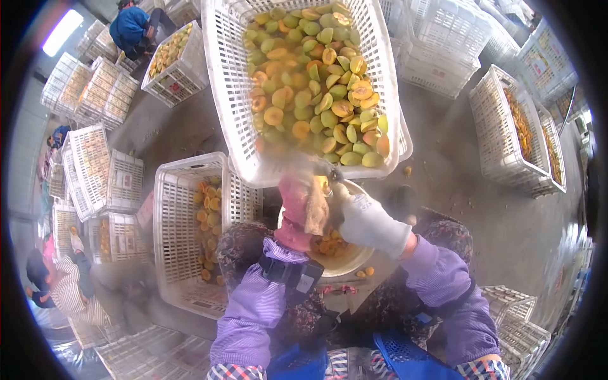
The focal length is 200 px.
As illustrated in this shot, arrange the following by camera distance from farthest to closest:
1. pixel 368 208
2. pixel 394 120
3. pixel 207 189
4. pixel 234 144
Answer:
1. pixel 207 189
2. pixel 234 144
3. pixel 394 120
4. pixel 368 208

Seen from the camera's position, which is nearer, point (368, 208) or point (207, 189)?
point (368, 208)

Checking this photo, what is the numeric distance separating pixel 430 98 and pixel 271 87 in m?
0.800

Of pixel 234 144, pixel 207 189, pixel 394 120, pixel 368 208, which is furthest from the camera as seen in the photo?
pixel 207 189

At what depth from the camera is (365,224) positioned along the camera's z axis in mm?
257

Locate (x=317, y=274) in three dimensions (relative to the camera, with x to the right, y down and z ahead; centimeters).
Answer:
(2.2, 12.6, 28.2)

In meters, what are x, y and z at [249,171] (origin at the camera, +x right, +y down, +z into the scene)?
(-0.126, -0.049, 0.445)

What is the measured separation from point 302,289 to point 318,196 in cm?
14.8

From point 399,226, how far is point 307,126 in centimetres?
34.3

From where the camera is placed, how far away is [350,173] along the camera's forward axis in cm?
39.6

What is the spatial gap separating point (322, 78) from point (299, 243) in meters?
0.413

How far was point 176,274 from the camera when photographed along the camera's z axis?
602 mm

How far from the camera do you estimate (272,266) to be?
10.91 inches

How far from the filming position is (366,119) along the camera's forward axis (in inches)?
15.82

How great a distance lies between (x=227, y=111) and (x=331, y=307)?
0.769 m

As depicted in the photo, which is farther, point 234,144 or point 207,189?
point 207,189

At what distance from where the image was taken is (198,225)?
2.498 feet

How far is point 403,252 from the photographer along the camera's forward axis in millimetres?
231

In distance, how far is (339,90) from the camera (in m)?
0.417

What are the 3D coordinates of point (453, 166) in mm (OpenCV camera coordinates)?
(671, -117, 676)

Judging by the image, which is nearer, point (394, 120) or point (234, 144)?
point (394, 120)

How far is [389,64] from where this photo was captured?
282 mm

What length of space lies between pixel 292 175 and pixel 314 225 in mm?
78
